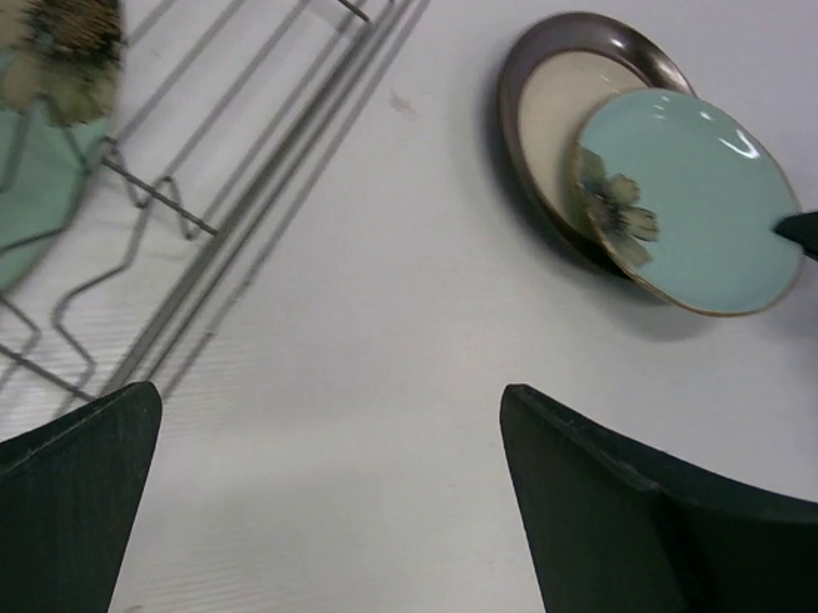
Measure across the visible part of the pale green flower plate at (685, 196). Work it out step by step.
True size ≈ 19.5 cm
Edge pixels: (595, 111), (782, 297)
Size in pixels = √((782 − 595)² + (297 − 111)²) = 264 px
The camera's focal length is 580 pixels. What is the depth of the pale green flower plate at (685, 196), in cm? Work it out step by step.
Distance = focal length × true size ÷ size in pixels = 580 × 19.5 ÷ 264 = 42.8 cm
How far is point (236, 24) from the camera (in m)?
0.365
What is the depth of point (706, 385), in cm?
47.2
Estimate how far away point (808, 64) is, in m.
0.630
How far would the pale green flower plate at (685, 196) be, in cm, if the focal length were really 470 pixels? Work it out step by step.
Distance = focal length × true size ÷ size in pixels = 470 × 19.5 ÷ 264 = 34.7 cm
